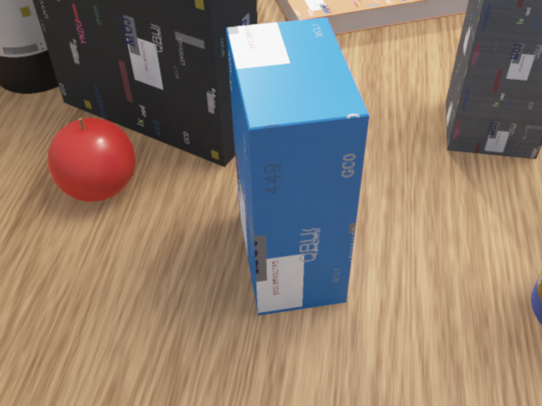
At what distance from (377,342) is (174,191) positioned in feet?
0.648

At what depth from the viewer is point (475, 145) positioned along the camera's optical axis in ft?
1.726

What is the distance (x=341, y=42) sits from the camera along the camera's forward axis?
64.8cm

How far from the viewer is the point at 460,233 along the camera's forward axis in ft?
1.553

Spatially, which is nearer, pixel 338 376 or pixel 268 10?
pixel 338 376

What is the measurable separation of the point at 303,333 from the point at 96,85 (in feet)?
0.912

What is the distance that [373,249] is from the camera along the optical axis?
46.4 cm

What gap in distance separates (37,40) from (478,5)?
366 millimetres

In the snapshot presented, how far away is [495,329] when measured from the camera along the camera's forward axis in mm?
417

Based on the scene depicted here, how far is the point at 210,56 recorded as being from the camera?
449 mm

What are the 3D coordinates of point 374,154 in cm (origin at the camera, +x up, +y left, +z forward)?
(4.0, -8.6, 53.3)

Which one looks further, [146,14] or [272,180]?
[146,14]

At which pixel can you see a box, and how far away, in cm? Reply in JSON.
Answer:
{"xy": [296, 161], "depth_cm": 33.0}

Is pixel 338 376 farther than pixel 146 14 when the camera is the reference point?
No

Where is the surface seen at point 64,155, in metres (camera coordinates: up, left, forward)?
(0.034, 0.147, 0.460)

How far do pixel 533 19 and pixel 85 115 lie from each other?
1.218 ft

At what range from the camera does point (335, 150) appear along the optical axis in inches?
12.97

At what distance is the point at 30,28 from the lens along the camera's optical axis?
0.553 meters
